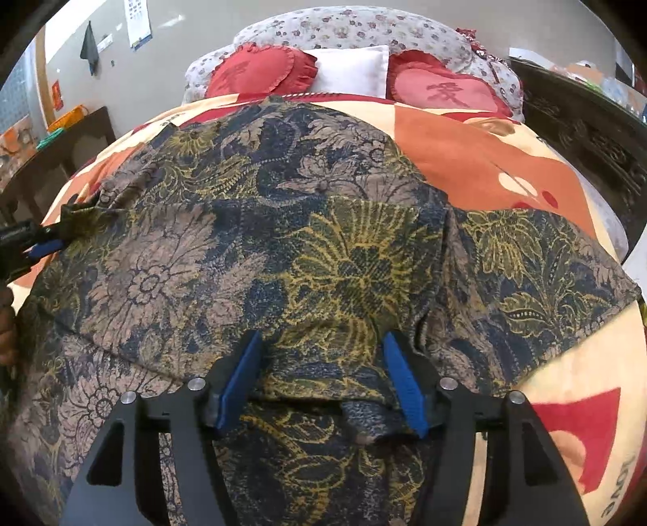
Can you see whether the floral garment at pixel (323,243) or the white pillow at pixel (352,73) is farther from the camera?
white pillow

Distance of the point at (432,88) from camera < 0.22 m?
no

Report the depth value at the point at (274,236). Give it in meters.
0.139

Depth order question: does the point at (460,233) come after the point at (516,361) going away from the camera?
yes

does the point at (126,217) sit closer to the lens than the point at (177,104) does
yes

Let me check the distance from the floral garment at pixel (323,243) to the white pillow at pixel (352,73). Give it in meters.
0.694

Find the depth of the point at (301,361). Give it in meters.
0.106

